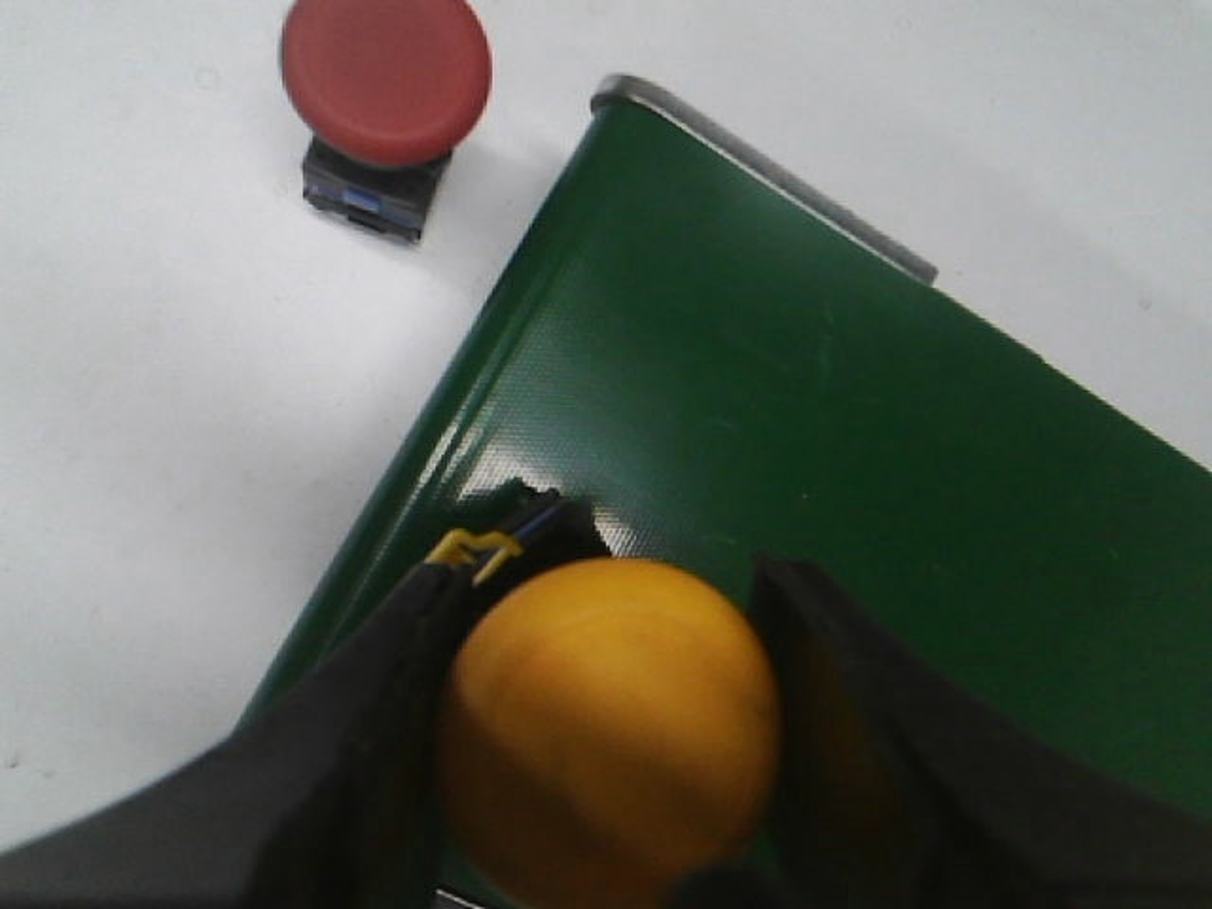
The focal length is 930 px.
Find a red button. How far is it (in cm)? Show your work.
Location: (385, 76)
Edge pixels: (286, 83), (489, 83)
Apparent size = 489 - 286 = 203 px
Actual size ≈ 3.7 cm
Distance from the camera = focal length × actual size / apparent size = 930 × 3.7 / 203 = 17.0 cm
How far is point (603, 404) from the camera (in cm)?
18.4
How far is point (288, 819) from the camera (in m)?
0.066
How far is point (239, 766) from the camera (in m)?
0.074
